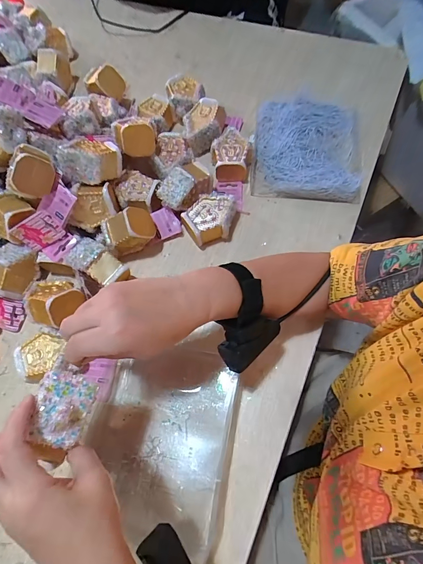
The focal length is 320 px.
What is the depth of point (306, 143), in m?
0.529
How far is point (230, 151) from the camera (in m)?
0.512
